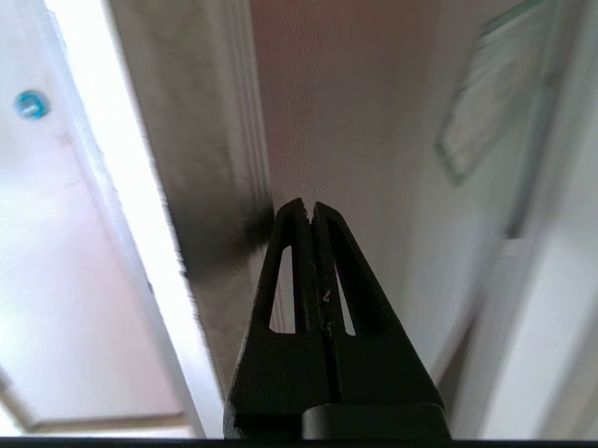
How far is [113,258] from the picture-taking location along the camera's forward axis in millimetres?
934

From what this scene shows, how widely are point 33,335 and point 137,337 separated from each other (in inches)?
11.17

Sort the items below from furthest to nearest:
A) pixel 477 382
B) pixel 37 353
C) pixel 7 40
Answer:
1. pixel 37 353
2. pixel 477 382
3. pixel 7 40

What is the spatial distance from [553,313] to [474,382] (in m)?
0.28

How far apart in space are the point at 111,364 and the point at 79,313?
0.674ft

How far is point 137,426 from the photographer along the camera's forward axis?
1.27m

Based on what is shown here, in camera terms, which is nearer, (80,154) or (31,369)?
(80,154)

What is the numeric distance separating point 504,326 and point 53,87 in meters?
0.94

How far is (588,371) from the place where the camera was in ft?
2.06

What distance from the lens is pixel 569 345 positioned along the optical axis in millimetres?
641

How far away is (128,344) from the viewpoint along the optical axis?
3.584 ft

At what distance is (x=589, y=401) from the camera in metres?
0.65

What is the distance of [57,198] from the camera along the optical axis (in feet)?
2.75

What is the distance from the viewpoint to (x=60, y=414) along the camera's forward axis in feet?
4.12

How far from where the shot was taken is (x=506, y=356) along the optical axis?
817mm

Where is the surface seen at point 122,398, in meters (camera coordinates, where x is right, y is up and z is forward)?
(-0.545, -0.537, 1.218)

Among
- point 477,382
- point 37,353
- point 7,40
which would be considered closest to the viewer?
point 7,40

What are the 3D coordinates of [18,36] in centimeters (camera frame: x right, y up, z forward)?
(-48.2, 32.3, 66.6)

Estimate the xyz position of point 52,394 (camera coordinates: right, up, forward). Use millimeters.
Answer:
(-758, -524, 1197)

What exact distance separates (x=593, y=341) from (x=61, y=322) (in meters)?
1.13

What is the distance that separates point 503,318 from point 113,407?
113.9 cm

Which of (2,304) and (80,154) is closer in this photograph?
(80,154)

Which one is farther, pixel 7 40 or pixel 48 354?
pixel 48 354
